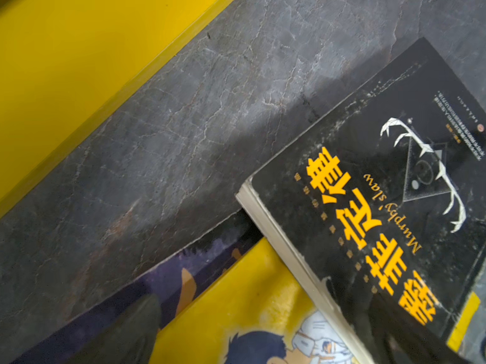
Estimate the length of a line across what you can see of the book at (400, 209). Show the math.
Real size ≈ 14.4 cm
Edge pixels: (325, 114), (468, 294)
Size in pixels = √((468 - 325)² + (294 - 114)²) = 230 px
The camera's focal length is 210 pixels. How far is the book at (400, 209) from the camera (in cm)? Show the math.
Depth = focal length × real size / size in pixels = 210 × 14.4 / 230 = 13.1 cm
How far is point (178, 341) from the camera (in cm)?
9.6
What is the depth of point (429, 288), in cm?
13.1
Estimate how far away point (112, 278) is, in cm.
16.0
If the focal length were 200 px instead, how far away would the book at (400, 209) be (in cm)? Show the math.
Depth = focal length × real size / size in pixels = 200 × 14.4 / 230 = 12.5 cm
